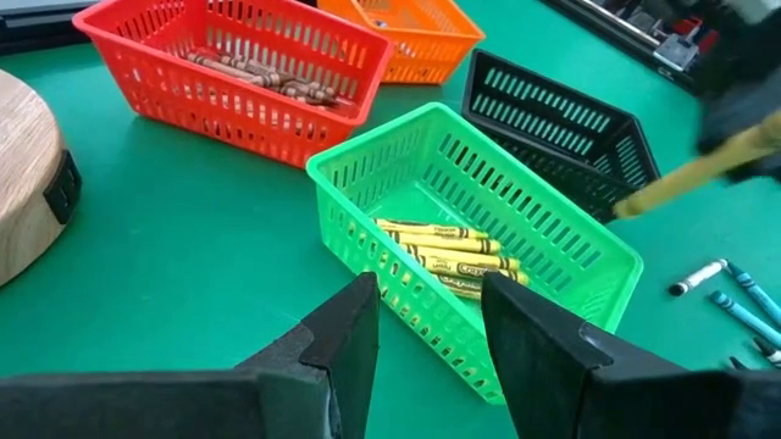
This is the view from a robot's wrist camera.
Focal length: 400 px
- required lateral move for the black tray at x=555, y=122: Right
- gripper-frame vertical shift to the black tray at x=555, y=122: 1.8cm up
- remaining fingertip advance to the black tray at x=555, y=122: 27.5cm
